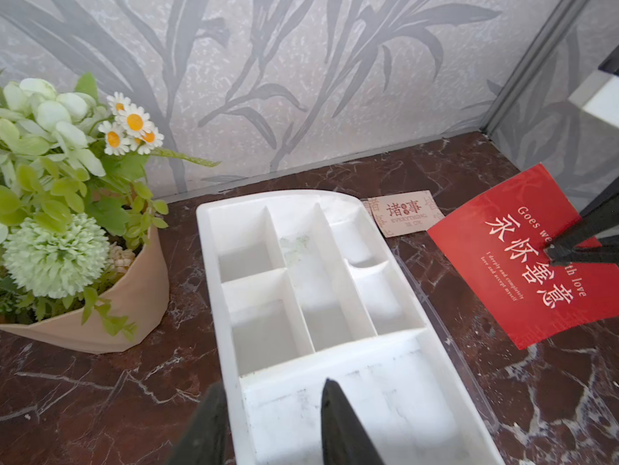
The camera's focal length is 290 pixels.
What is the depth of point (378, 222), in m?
0.588
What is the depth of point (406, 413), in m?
0.226
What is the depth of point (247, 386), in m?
0.185
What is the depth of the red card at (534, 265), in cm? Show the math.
Actual span ≈ 13.9 cm
Opposite edges: (482, 194), (578, 324)
Span in pixels = √((578 − 482)² + (324 − 194)²) = 162 px
Distance = focal length × actual span / span in pixels = 290 × 13.9 / 162 = 24.9 cm
